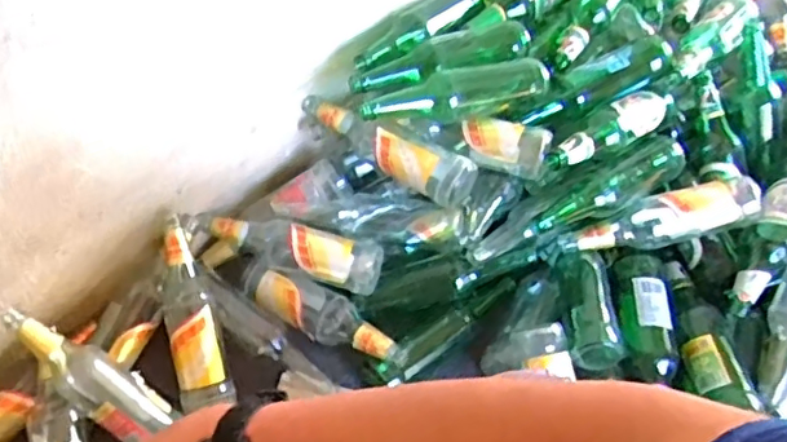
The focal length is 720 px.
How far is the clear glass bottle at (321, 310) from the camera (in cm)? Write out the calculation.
Opposite edges: (243, 275), (400, 356)
Physical size ~ 23.9 cm
Apparent size = sqrt((400 - 243)**2 + (356 - 275)**2) = 177 px
Depth = focal length * physical size / apparent size = 720 * 23.9 / 177 = 97.2 cm
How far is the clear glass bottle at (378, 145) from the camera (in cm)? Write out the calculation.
Opposite edges: (301, 107), (473, 186)
Physical size ~ 25.4 cm
Apparent size = sqrt((473 - 301)**2 + (186 - 107)**2) = 189 px
Depth = focal length * physical size / apparent size = 720 * 25.4 / 189 = 96.8 cm
